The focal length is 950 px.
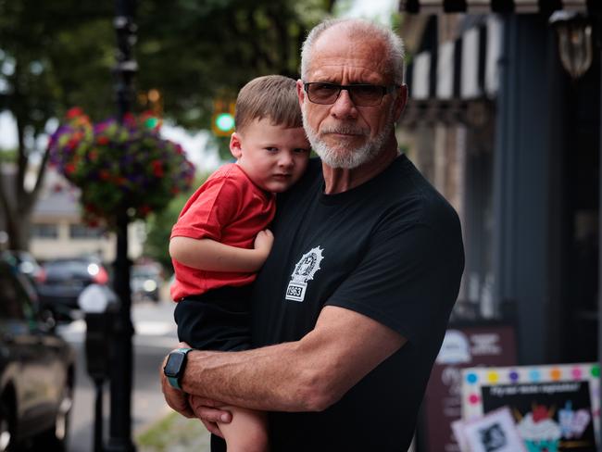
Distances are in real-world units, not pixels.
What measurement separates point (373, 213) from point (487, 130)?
8635 millimetres

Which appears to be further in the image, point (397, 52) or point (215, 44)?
point (215, 44)

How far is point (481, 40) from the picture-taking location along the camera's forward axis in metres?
9.04

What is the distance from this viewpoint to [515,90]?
7.56m

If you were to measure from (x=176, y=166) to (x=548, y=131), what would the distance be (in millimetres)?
3048

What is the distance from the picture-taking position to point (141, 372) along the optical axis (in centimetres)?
1390

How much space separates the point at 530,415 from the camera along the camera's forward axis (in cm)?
586

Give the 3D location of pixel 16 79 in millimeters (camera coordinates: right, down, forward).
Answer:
(-7384, -3806, 24625)

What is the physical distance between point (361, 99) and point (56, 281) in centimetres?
2387

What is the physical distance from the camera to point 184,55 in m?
16.6

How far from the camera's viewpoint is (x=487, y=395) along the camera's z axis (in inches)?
235

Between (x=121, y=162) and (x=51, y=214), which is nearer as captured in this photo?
(x=121, y=162)

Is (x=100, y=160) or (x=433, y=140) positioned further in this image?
(x=433, y=140)

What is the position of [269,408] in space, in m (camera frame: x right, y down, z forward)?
(-0.08, 0.45, 2.33)

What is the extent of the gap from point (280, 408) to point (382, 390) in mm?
269

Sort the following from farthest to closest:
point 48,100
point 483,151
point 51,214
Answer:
point 51,214
point 48,100
point 483,151

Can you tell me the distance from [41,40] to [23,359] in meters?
11.6

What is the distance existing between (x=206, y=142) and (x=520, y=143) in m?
15.3

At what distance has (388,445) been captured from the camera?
244 centimetres

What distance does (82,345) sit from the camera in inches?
704

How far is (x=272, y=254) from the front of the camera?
2625mm

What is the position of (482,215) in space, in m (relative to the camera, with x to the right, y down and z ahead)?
(2.43, -0.14, 12.77)

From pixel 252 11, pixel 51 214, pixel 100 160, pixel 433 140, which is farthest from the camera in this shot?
pixel 51 214
